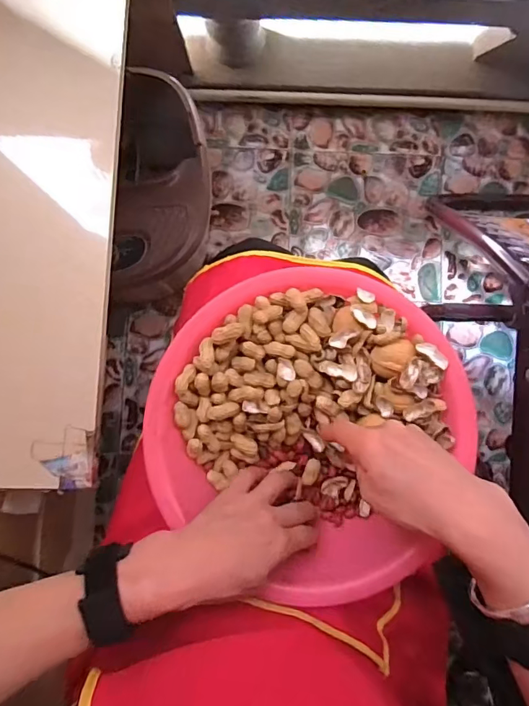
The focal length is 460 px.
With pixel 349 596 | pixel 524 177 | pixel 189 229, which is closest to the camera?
pixel 349 596

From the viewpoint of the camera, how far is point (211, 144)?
0.919m

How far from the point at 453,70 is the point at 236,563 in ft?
3.209

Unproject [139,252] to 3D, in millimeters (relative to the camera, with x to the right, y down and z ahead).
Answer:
(-174, -145, 668)

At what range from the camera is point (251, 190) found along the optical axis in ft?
2.940

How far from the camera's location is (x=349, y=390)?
0.380 m

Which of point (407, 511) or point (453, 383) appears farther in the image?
point (453, 383)

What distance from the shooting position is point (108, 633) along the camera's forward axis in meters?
0.301

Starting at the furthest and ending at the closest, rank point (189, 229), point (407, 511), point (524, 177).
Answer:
point (524, 177) > point (189, 229) > point (407, 511)

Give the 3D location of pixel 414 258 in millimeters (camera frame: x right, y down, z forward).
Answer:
(298, -186, 872)

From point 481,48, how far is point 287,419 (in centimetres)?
87.3

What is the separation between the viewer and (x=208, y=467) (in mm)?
436

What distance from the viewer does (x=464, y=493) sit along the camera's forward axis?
27.2 centimetres

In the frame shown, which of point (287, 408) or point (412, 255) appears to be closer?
point (287, 408)

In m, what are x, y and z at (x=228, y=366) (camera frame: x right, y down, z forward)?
(-0.029, 0.010, 0.412)

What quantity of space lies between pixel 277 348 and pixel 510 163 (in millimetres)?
777

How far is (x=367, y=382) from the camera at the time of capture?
15.20 inches

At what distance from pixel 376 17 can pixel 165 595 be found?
0.894 metres

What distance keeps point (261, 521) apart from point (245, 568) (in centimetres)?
3.4

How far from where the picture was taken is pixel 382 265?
87.5 cm

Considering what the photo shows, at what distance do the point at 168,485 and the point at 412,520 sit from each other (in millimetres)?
202

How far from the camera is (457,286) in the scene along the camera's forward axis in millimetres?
863
